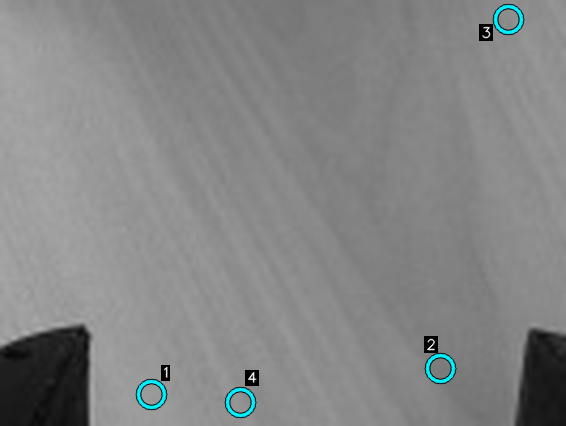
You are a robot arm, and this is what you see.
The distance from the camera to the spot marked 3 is 0.208 m.
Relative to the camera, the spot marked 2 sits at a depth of 0.200 m.
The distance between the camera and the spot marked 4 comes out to 0.201 m.
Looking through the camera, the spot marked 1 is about 0.203 m away.
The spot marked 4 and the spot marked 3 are 0.100 m apart.
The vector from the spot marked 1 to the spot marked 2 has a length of 0.064 m.
